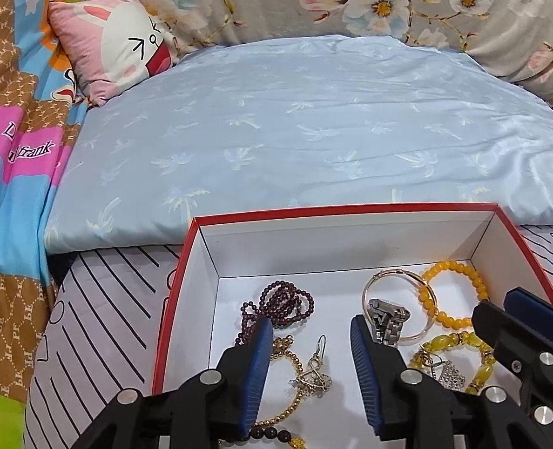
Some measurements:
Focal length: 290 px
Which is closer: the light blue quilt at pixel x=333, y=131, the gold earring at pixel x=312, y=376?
the gold earring
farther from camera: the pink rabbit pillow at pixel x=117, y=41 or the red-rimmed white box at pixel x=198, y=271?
the pink rabbit pillow
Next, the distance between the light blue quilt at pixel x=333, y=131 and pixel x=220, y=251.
about 20.4 centimetres
